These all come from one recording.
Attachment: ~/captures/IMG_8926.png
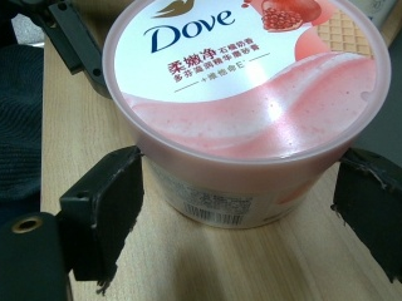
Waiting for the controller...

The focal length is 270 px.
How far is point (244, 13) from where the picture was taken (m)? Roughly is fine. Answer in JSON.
{"result_m": 0.09}
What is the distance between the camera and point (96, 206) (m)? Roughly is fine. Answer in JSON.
{"result_m": 0.06}
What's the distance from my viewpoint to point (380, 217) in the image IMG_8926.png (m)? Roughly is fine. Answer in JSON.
{"result_m": 0.07}
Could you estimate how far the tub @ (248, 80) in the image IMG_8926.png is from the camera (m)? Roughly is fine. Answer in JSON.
{"result_m": 0.07}
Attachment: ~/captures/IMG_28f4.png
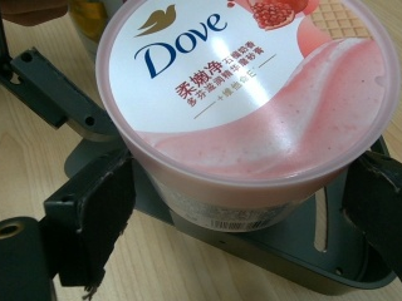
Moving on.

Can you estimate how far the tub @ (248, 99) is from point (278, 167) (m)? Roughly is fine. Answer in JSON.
{"result_m": 0.02}
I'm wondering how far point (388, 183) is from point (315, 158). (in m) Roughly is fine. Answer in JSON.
{"result_m": 0.02}
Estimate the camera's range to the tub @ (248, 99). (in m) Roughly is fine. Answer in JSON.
{"result_m": 0.07}
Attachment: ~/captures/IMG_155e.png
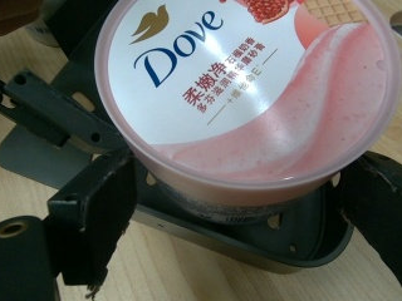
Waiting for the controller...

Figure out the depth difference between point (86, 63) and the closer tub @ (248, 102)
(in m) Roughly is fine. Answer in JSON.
{"result_m": 0.16}
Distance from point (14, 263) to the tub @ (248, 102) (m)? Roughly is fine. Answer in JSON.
{"result_m": 0.06}
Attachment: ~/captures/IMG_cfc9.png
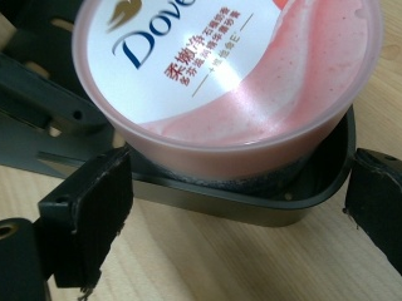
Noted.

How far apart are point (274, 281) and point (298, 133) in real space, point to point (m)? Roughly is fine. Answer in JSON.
{"result_m": 0.08}
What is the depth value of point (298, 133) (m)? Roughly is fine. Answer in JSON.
{"result_m": 0.07}
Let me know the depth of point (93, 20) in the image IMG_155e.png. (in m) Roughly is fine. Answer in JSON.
{"result_m": 0.24}
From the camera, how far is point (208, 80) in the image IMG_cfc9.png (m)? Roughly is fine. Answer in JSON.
{"result_m": 0.08}
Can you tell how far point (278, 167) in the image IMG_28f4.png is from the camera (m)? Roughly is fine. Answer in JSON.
{"result_m": 0.06}
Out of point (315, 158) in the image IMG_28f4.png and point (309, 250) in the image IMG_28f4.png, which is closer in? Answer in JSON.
{"result": "point (315, 158) in the image IMG_28f4.png"}
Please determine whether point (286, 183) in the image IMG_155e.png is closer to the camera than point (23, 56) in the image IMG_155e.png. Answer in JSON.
{"result": true}
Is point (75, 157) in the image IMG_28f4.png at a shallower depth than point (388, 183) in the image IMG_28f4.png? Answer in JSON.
{"result": false}
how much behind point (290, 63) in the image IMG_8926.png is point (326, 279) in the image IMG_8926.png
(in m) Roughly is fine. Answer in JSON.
{"result_m": 0.04}
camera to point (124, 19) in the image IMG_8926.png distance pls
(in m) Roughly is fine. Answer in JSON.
{"result_m": 0.09}
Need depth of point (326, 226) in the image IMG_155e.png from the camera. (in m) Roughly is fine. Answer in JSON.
{"result_m": 0.15}
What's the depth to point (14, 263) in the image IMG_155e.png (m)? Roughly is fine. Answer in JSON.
{"result_m": 0.05}
